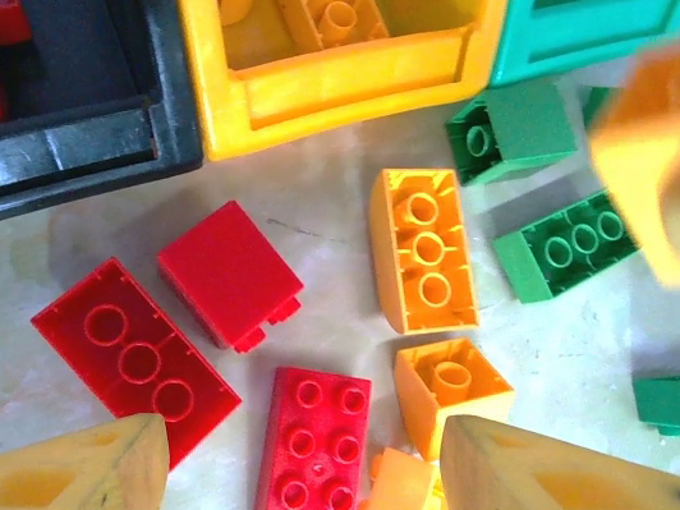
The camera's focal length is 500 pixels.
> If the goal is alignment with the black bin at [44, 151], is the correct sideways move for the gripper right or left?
Left.
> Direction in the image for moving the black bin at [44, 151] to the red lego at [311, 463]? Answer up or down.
Down.
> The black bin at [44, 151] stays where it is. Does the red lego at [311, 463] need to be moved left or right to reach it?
Left.
